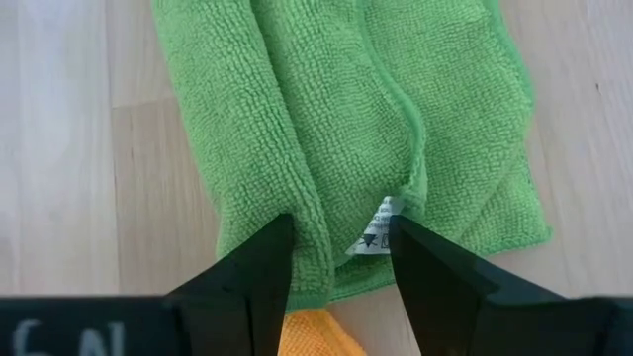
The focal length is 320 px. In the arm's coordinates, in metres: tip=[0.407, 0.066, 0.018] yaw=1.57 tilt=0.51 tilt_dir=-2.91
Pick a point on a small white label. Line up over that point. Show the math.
Small white label: at (378, 226)
Spot straight below the gripper: (347, 233)
Offset right in the picture ≈ 0.011 m
Offset up in the picture ≈ 0.002 m
Picture right, in the arm's axes = (cos(yaw), sin(yaw)) = (cos(1.57), sin(1.57)) = (0.001, 1.000)
Picture up, in the arm's axes = (-sin(yaw), cos(yaw)) = (-1.000, 0.001)
Move = offset right × picture right + offset up × picture up = 0.011 × (0.001, 1.000) + 0.002 × (-1.000, 0.001) = (-0.002, 0.011) m
Target = tip + move = (0.407, 0.066) + (-0.002, 0.011) = (0.405, 0.077) m
Length of the move = √((-0.002)² + 0.011²) = 0.011 m
Lined up before the move (within 0.02 m)? 0.011 < 0.02, so yes
